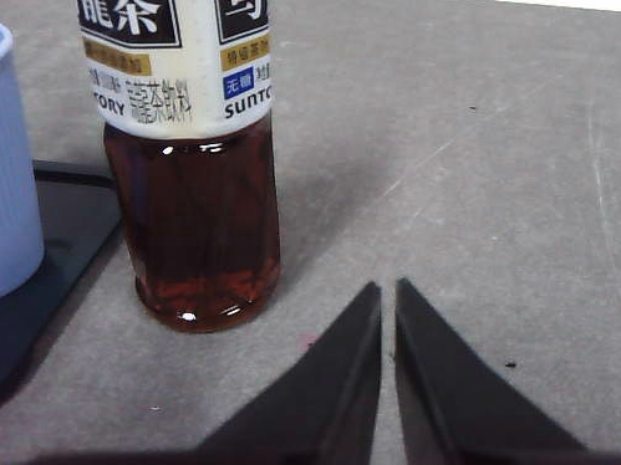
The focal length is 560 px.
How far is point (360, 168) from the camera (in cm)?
36.3
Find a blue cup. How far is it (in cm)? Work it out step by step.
Position in the image: (9, 221)
Opposite edges: (10, 32), (10, 291)
Size in the image = 291 - 32 = 259 px
Physical size ≈ 11.2 cm
Depth = focal length × physical size / size in the image = 560 × 11.2 / 259 = 24.2 cm
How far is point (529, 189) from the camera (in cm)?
36.0
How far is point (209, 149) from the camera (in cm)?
20.0
